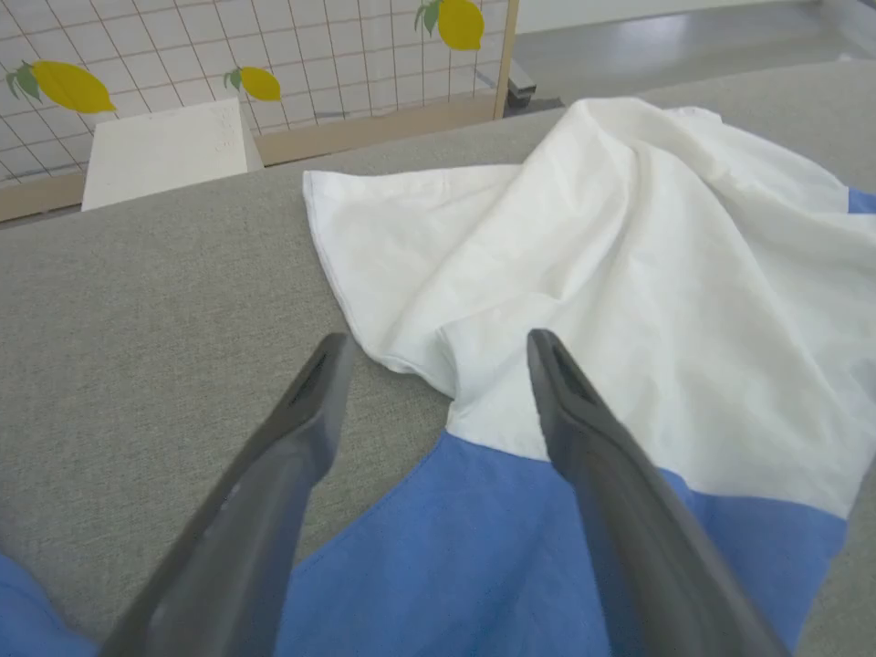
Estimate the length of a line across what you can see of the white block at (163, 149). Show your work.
True span ≈ 23.5 cm
Endpoints: (87, 167), (248, 129)
Span in pixels = √((248 - 87)² + (167 - 129)²) = 165 px
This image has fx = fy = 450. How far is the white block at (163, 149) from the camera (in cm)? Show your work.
Distance = focal length · true span / span in pixels = 450 · 23.5 / 165 = 64.1 cm
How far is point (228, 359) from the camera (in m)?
0.211
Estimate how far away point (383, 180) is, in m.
0.275
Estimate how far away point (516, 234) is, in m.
0.234
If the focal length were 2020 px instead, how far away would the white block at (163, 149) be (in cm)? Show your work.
Distance = focal length · true span / span in pixels = 2020 · 23.5 / 165 = 287.7 cm
